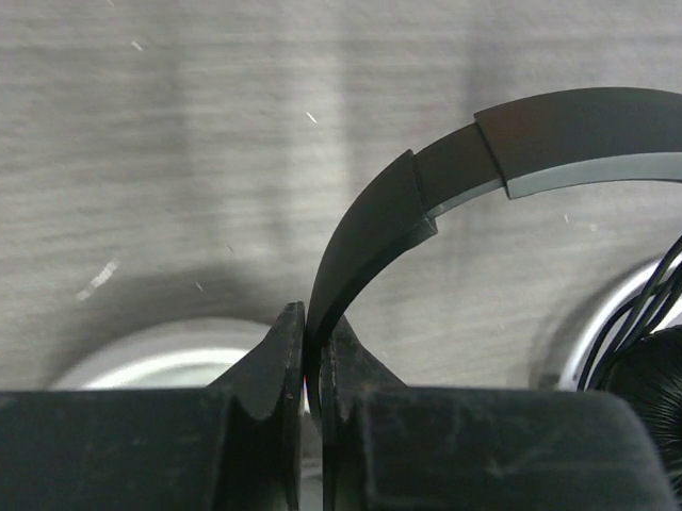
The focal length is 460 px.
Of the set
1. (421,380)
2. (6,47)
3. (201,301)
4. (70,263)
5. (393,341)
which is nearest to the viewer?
(6,47)

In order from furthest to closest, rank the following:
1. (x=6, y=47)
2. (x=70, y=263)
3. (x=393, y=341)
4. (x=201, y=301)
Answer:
(x=393, y=341) > (x=201, y=301) > (x=70, y=263) > (x=6, y=47)

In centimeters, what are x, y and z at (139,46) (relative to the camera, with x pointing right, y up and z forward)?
(-7.1, 7.4, 15.8)

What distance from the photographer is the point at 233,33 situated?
6.55 inches

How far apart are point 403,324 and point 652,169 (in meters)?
0.18

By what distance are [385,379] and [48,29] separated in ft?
0.52

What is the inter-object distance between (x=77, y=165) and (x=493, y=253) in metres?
0.20

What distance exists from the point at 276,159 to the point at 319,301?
99 millimetres

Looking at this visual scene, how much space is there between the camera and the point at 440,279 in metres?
0.24

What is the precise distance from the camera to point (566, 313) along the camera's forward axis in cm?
28.6

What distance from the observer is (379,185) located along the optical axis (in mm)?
104

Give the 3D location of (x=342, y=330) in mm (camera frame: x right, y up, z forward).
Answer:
(0, -18, 113)

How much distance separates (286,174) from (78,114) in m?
0.08

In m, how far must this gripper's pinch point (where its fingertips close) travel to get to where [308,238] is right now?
0.07

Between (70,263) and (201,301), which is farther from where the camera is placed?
(201,301)

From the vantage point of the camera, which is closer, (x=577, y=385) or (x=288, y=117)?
(x=288, y=117)

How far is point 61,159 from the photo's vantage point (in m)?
0.17

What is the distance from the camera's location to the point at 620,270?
0.28 meters

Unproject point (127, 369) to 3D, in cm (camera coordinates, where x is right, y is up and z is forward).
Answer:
(-7.8, -4.2, 16.3)

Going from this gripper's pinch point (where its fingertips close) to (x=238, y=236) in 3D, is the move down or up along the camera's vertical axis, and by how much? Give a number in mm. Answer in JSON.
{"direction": "up", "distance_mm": 27}

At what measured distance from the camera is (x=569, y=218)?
25.5cm

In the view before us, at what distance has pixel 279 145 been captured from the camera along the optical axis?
18.9 centimetres

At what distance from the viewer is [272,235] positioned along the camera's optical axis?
205 millimetres

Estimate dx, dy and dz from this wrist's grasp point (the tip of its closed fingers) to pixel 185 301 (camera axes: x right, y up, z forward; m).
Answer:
(-0.060, -0.002, 0.056)

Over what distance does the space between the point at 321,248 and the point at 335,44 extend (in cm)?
8.7

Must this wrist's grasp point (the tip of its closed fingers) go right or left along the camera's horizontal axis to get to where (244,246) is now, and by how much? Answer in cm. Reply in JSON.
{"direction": "left", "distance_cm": 3.3}
